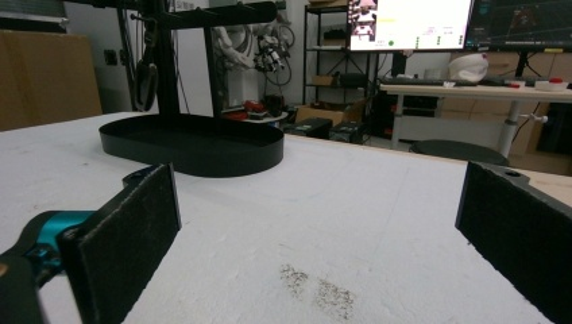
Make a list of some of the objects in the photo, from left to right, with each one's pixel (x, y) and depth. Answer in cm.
cardboard box: [45, 78], 129.9 cm
cardboard box: [317, 80], 298.8 cm
cardboard box: [327, 42], 305.0 cm
white desk: [335, 231], 23.5 cm
cardboard box: [337, 114], 246.5 cm
computer monitor: [394, 26], 154.8 cm
black round stool: [437, 147], 110.5 cm
white helmet: [474, 68], 147.0 cm
white desk: [516, 97], 115.1 cm
computer monitor: [518, 26], 140.3 cm

